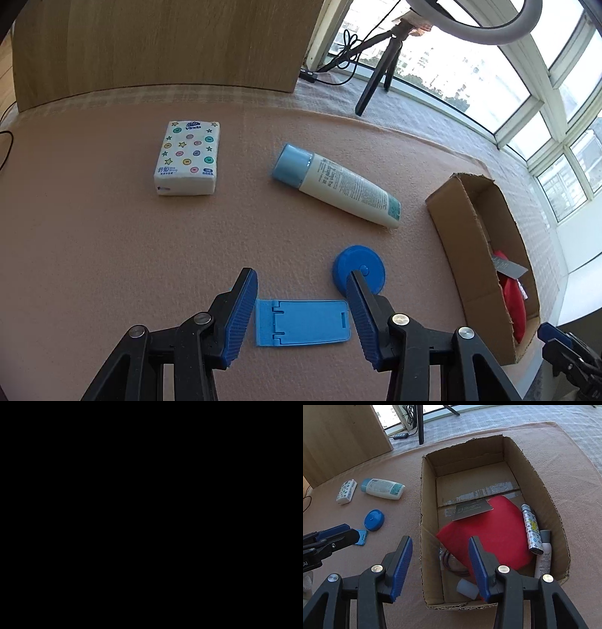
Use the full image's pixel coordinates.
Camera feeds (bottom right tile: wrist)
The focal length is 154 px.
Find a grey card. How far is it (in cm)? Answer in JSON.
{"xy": [473, 511], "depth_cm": 19.1}
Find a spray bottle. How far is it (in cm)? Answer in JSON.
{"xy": [544, 554], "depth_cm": 14.9}
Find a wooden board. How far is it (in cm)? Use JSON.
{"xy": [332, 422], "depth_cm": 39.8}
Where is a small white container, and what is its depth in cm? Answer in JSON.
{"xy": [467, 588], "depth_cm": 17.0}
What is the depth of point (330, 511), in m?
0.419
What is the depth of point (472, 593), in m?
0.166
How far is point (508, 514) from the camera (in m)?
0.188
